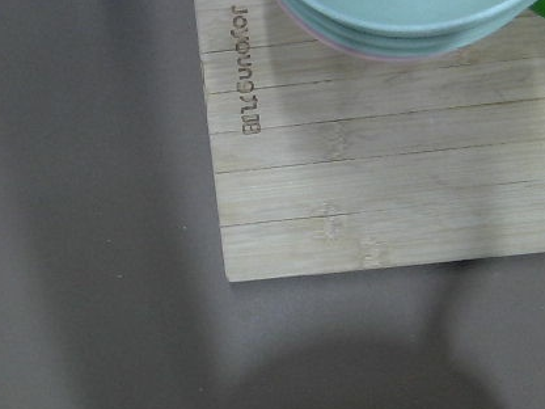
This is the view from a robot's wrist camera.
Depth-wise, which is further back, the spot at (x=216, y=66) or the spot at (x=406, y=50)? spot at (x=216, y=66)
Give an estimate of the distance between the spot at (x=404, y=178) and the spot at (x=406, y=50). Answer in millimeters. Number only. 112
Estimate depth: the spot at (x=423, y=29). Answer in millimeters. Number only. 214
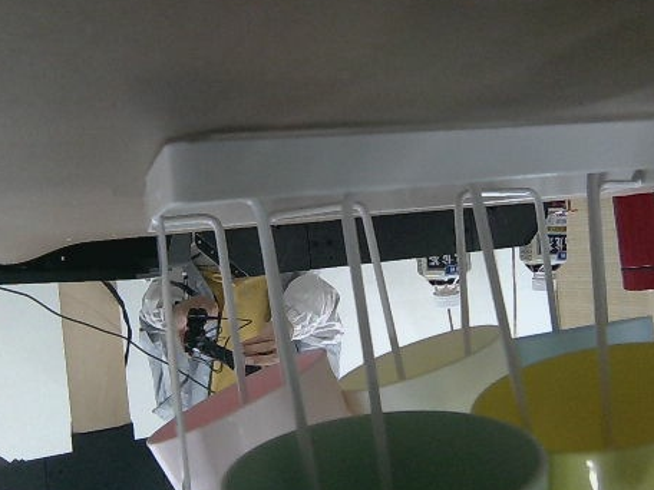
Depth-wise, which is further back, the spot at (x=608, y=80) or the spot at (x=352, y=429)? spot at (x=352, y=429)
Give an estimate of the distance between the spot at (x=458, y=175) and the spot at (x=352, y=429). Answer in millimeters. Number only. 78
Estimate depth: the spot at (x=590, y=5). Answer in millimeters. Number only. 85
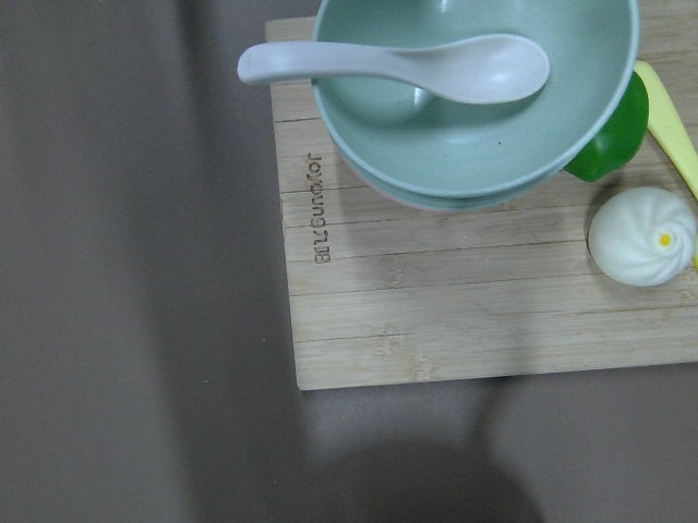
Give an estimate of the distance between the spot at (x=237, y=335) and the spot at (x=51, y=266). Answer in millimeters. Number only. 137
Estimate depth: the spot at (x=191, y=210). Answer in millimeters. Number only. 343
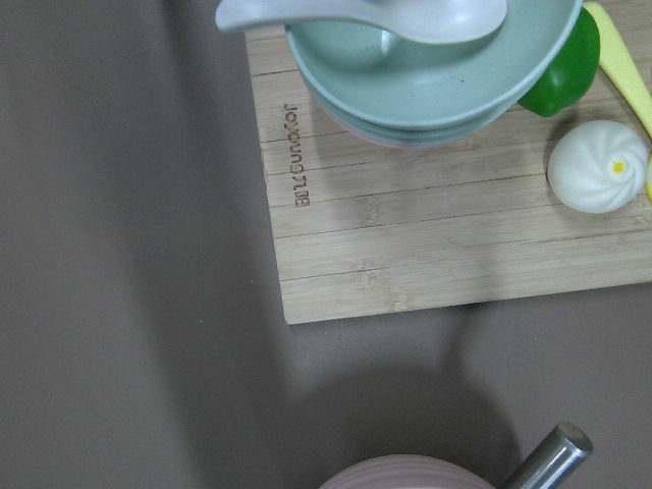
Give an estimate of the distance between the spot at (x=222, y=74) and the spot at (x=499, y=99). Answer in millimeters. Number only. 209
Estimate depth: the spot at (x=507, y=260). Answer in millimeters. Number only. 332
